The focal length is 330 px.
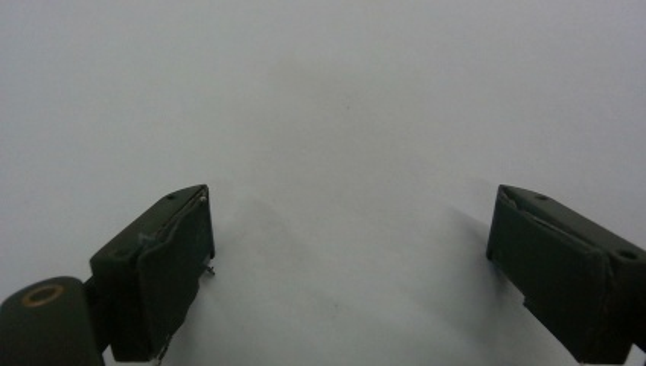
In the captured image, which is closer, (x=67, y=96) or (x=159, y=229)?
(x=159, y=229)

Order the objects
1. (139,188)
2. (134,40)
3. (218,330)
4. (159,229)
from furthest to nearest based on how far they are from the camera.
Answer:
(134,40) > (139,188) > (218,330) > (159,229)

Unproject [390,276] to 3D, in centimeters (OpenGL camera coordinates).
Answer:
(2.1, -2.9, -10.4)

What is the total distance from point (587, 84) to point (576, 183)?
0.175 feet

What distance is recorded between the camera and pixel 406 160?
12.3 centimetres

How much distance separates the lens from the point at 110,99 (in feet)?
0.444

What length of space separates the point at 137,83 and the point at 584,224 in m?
0.159

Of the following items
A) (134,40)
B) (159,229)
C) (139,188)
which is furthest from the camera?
(134,40)

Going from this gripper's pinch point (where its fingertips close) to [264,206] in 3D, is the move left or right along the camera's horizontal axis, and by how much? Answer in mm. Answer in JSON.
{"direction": "left", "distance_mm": 29}

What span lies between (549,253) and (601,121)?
0.100 m

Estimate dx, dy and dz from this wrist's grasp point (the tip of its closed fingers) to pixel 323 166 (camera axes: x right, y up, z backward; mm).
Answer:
(-8, 12, -9)

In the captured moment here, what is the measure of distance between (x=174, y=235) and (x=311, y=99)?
0.086 meters

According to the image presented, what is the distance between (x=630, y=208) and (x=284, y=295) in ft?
0.404

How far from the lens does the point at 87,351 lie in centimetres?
4.6

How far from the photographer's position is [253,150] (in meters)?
0.124

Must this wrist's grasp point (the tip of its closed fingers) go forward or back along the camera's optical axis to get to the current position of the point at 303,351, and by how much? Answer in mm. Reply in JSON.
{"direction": "back", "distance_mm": 19}

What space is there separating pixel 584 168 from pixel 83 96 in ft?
0.655

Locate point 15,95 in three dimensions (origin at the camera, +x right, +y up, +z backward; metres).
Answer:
(-0.126, 0.036, -0.136)

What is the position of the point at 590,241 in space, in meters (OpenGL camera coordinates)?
(0.051, -0.011, -0.062)

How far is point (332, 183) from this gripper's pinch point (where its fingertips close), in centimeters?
1.0

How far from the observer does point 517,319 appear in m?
0.098

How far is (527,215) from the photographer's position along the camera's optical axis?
76mm

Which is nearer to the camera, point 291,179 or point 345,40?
point 291,179

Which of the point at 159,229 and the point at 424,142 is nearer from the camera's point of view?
the point at 159,229

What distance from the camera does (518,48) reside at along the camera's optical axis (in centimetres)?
15.2

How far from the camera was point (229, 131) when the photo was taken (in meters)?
0.128

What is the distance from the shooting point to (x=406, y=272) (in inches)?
4.11
